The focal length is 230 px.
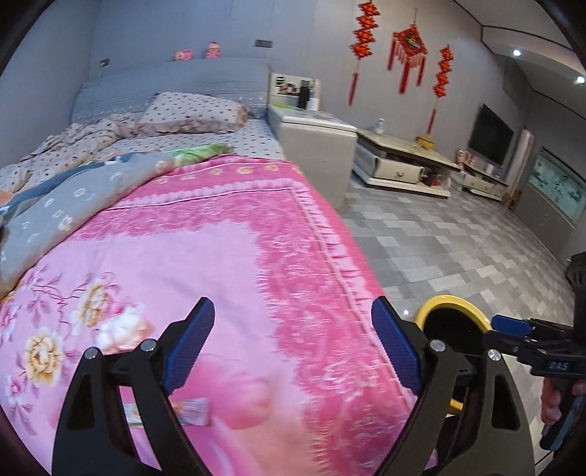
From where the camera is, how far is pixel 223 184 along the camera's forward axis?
56.7cm

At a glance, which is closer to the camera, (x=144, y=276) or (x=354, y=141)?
(x=144, y=276)

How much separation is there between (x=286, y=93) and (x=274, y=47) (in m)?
0.563

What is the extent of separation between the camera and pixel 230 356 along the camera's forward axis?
23.3cm

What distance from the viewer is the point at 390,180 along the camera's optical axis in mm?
1978

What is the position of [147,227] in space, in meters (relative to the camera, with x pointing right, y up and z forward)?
(-0.313, 0.021, 0.408)

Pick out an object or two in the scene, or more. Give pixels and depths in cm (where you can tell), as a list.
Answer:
- dotted pillow [190,113]: 124.4 cm
- low TV cabinet [403,164]: 189.6 cm
- grey quilt [73,204]
- television [491,139]

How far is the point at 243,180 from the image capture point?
599mm

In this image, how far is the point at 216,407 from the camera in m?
0.174

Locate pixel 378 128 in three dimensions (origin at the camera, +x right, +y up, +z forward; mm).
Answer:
(918, 1185, 2122)

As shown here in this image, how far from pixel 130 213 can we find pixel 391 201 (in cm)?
193.2

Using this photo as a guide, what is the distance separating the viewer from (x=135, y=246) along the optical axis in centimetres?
35.9

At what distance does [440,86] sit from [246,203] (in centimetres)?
317.1

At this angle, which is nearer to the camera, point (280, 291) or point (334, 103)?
point (280, 291)

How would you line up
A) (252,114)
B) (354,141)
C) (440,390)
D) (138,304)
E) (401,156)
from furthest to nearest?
(401,156)
(252,114)
(354,141)
(138,304)
(440,390)

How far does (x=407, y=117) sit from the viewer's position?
2.256 meters

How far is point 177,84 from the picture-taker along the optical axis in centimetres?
137.2

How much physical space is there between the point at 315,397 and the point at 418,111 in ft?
10.190
